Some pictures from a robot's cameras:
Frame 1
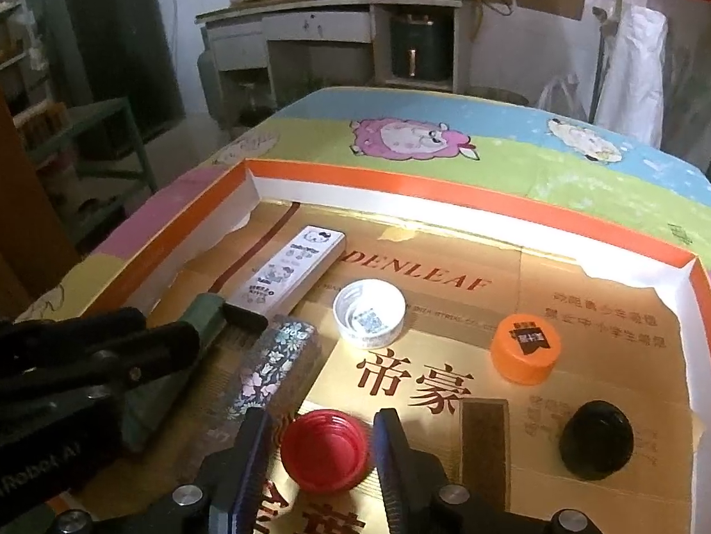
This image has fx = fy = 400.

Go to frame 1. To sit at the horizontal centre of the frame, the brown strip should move left.
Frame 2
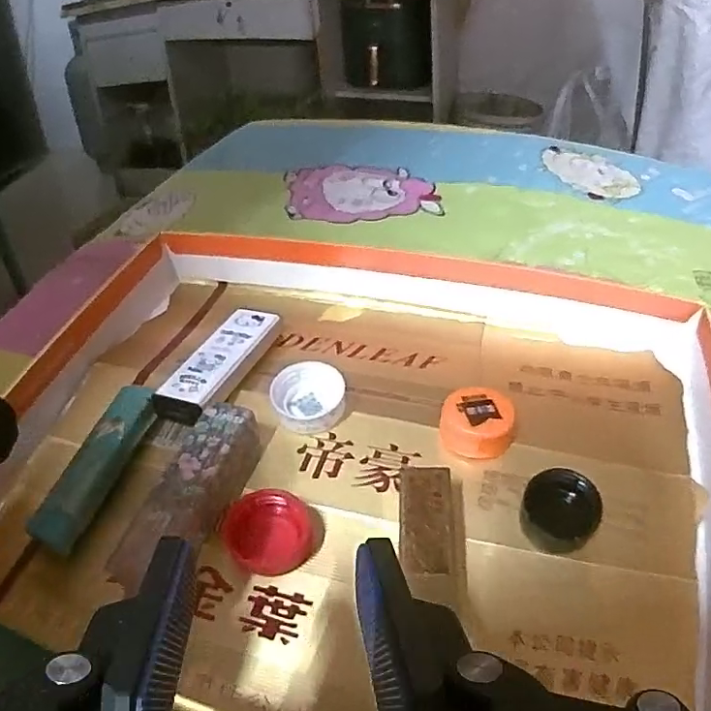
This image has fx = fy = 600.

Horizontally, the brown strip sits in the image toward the left.
